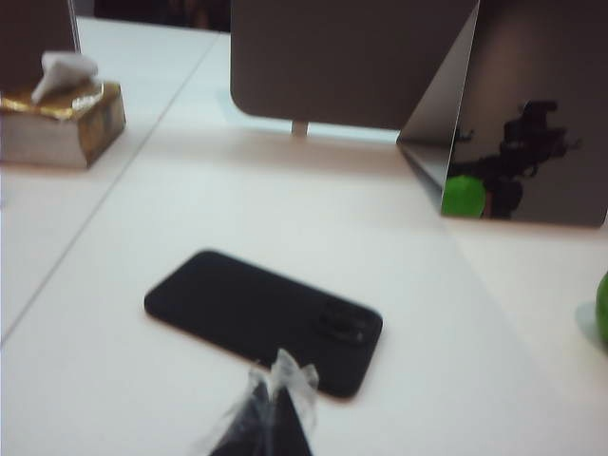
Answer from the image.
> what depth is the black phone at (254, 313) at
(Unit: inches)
Around 12.0 in.
